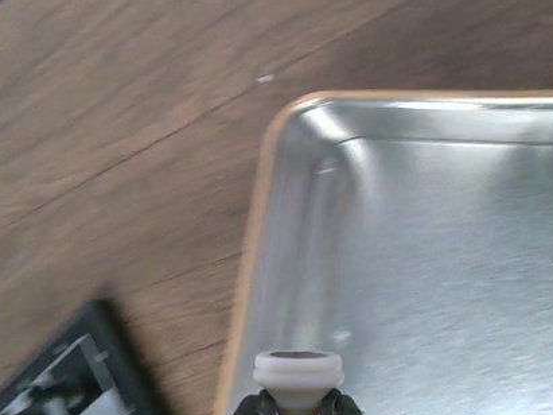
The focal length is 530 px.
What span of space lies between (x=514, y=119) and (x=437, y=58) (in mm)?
67

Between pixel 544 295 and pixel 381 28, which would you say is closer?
pixel 544 295

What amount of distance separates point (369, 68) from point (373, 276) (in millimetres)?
101

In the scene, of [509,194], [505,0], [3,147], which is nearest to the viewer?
[509,194]

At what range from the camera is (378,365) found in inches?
8.64

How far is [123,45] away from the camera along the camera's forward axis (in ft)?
1.081

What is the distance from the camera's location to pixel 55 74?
0.350m

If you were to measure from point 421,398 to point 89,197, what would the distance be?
8.55 inches

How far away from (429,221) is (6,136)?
28.7cm

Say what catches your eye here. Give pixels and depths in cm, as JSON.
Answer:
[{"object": "orange-tan tin", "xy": [506, 317], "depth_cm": 20.3}, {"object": "cream-white pawn", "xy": [298, 384], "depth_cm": 8.6}]

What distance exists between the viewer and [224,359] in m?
0.254

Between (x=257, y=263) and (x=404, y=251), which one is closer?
(x=257, y=263)

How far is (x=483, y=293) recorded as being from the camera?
0.684 ft

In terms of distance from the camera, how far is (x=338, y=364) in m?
0.090

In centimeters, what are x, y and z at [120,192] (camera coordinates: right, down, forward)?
(-9.0, -0.9, 30.5)

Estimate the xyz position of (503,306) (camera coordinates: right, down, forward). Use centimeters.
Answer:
(9.1, 3.9, 20.4)

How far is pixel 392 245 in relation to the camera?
0.229m

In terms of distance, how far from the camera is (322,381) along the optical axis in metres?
0.086
